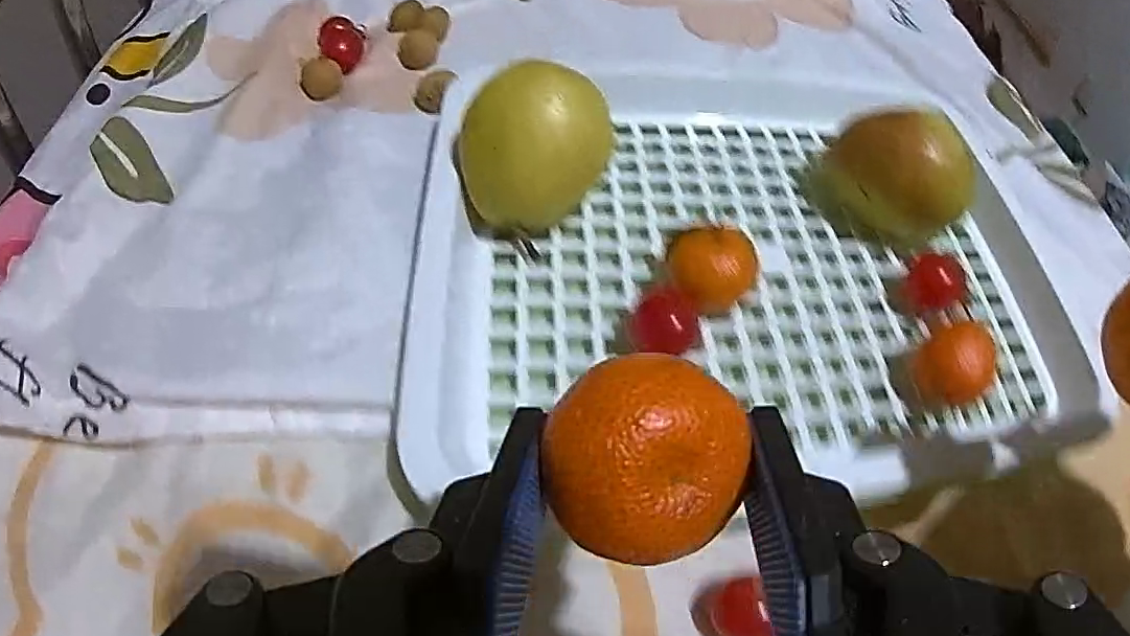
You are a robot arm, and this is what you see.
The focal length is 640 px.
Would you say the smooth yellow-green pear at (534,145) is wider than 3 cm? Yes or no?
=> Yes
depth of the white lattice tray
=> 26.0 cm
